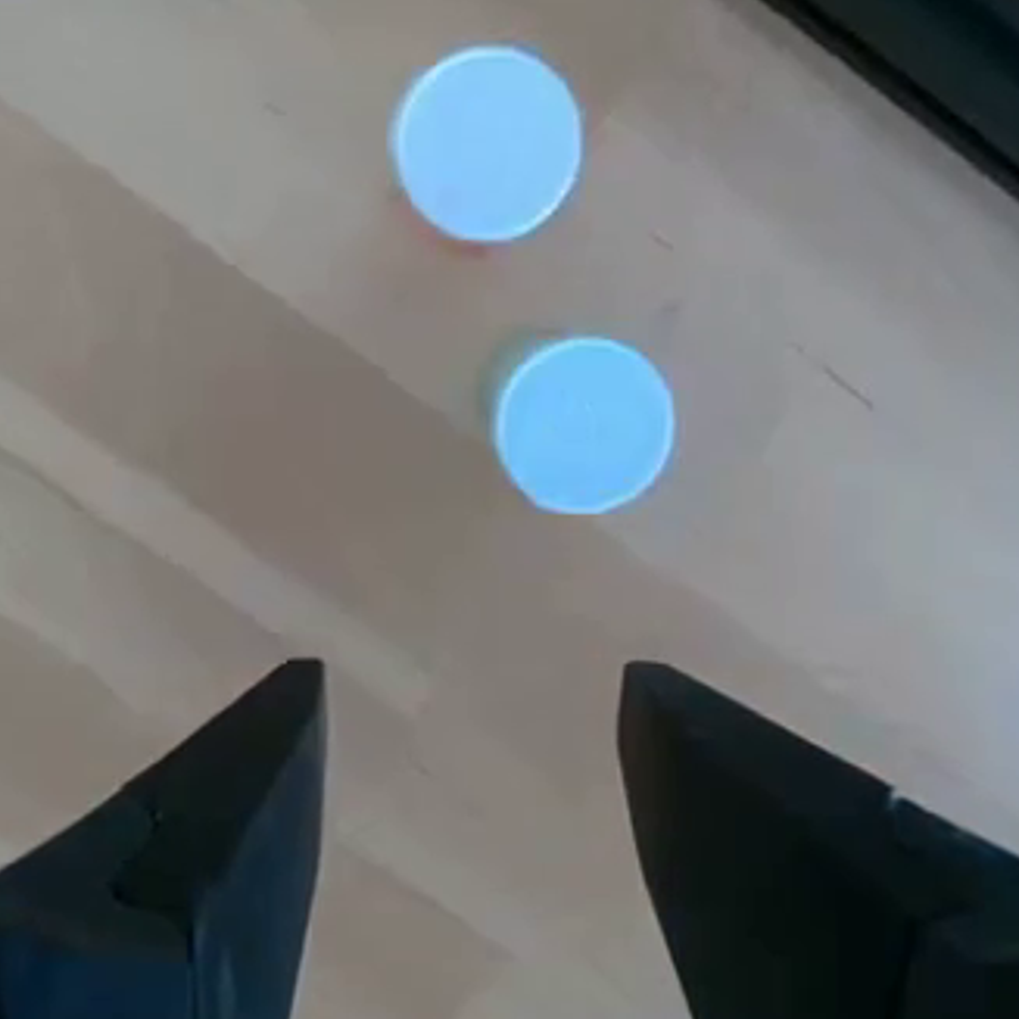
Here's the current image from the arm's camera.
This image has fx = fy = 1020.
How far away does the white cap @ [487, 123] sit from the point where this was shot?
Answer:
13.9 cm from the camera.
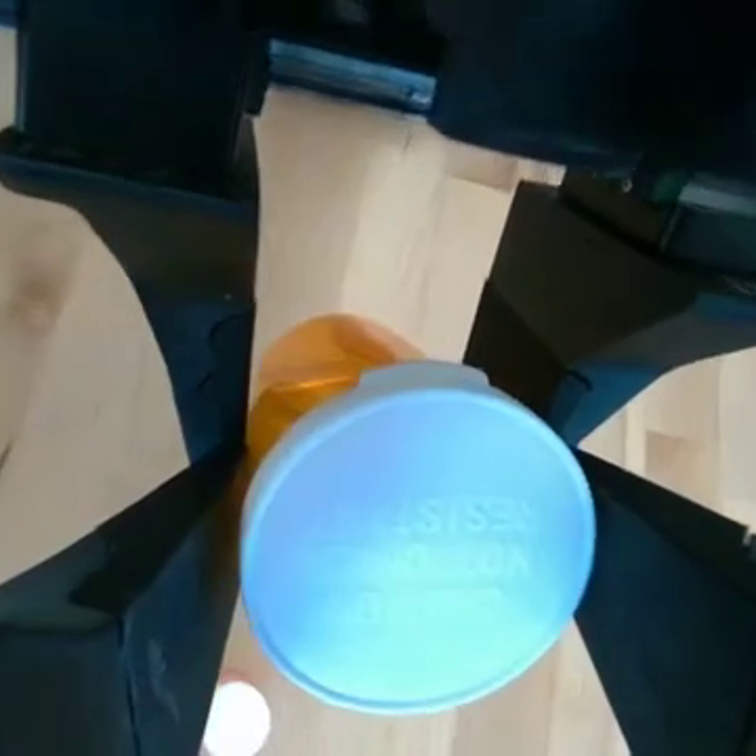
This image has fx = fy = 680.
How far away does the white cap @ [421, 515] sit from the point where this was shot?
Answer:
8.7 cm from the camera.
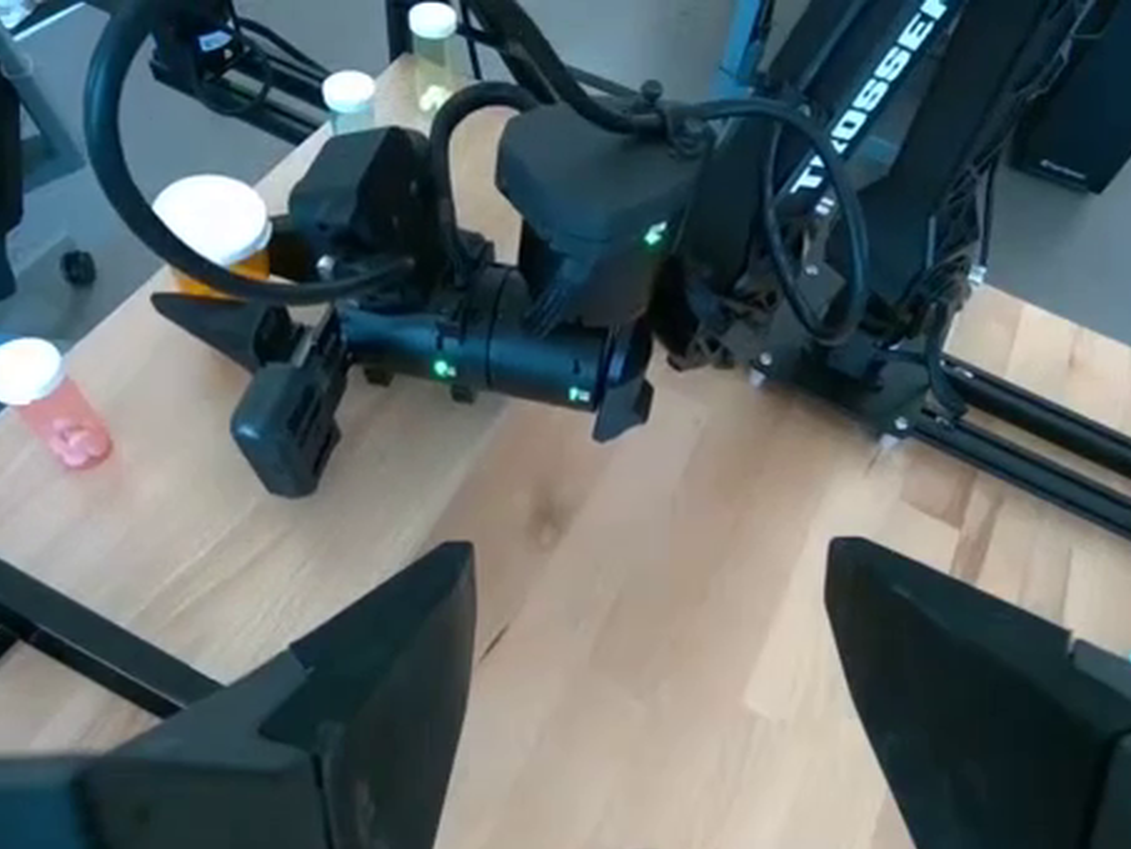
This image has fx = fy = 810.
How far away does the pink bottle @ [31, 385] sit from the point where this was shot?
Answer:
31.1 cm from the camera.
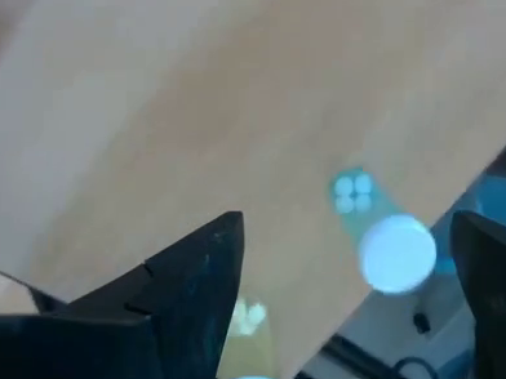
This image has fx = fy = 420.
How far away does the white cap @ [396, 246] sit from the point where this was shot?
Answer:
14.2 cm from the camera.
